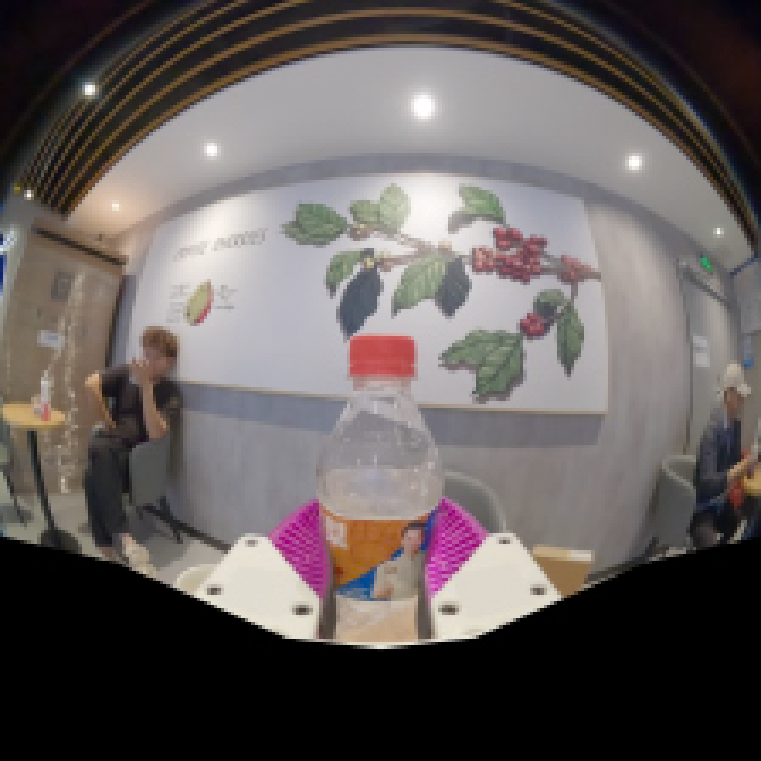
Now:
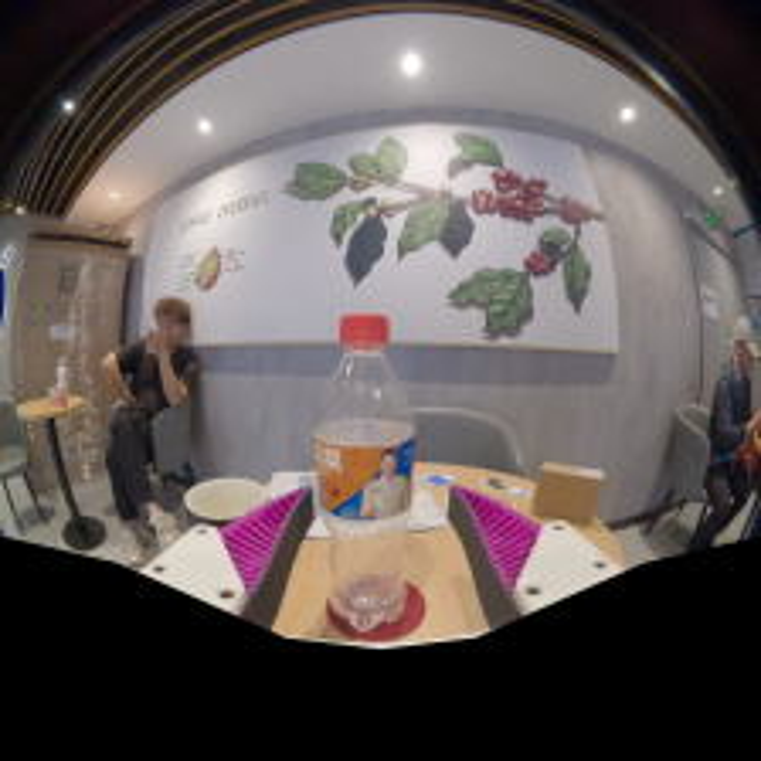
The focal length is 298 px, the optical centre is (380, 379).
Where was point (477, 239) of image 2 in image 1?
[473, 298]
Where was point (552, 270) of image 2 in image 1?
[545, 331]
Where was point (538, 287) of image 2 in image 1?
[531, 349]
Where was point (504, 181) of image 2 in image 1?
[504, 239]
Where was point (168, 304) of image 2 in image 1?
[155, 334]
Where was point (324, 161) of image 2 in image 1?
[325, 204]
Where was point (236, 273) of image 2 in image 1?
[226, 311]
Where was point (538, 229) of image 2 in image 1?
[535, 290]
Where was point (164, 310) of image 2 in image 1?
[151, 340]
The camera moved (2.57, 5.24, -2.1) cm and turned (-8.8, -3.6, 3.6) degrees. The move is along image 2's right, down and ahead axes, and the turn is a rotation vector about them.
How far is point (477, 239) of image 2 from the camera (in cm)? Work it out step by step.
In image 1: (473, 298)
Lens distortion: too large to triangulate
Estimated depth ≈ 114.3 cm
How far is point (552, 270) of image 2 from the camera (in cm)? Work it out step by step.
In image 1: (545, 331)
Lens distortion: too large to triangulate
Estimated depth ≈ 109.2 cm
